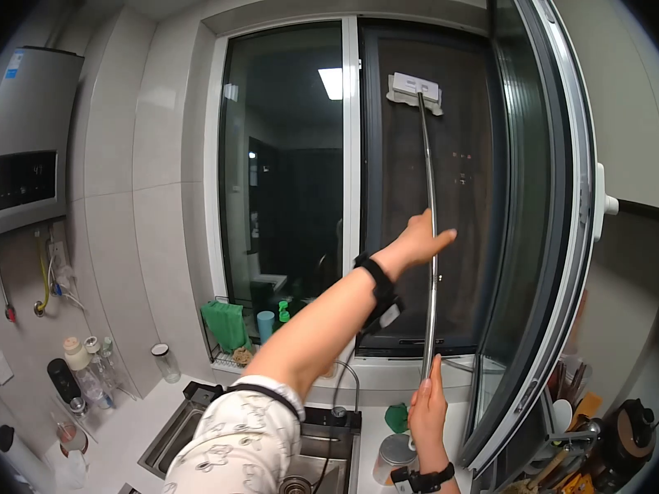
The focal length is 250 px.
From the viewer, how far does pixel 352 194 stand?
76.1 cm

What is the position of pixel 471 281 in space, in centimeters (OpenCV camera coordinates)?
(54.4, 12.7, 85.5)

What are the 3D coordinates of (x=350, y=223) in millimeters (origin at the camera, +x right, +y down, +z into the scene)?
(64, -73, 782)

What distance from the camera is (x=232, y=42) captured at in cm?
69.7

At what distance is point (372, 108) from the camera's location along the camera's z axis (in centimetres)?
75.4

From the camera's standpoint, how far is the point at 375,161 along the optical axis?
0.799 meters

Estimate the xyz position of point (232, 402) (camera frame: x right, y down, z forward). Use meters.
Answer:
(-0.086, 0.136, 0.179)

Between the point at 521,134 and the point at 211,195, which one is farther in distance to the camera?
the point at 211,195

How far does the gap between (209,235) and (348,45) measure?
82.4 cm

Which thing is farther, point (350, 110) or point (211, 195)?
point (211, 195)

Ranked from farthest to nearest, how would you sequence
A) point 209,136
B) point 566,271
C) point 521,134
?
1. point 209,136
2. point 521,134
3. point 566,271

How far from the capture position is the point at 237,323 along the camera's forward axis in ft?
2.521

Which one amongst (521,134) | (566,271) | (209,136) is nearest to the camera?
(566,271)

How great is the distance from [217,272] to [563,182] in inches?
38.92

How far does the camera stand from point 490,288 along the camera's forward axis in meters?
0.738

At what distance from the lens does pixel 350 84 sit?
67.6cm

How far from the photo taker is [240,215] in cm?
115.7

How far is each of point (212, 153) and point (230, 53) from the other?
43.7 centimetres

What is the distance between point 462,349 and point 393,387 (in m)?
0.359

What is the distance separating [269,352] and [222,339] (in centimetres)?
69.1

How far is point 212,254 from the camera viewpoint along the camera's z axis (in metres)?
0.859

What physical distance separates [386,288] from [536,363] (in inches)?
12.04
